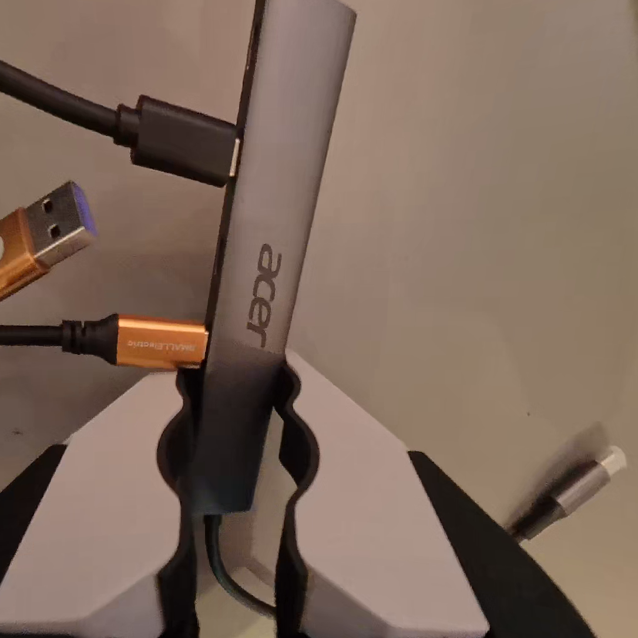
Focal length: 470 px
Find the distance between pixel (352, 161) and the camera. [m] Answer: approx. 0.168 metres
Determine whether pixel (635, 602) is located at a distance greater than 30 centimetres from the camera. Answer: no
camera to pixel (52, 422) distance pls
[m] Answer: approx. 0.135 metres
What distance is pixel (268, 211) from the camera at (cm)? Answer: approx. 11.2 centimetres
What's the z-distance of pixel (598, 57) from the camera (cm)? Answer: approx. 19.5 centimetres
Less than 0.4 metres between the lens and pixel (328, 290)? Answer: yes
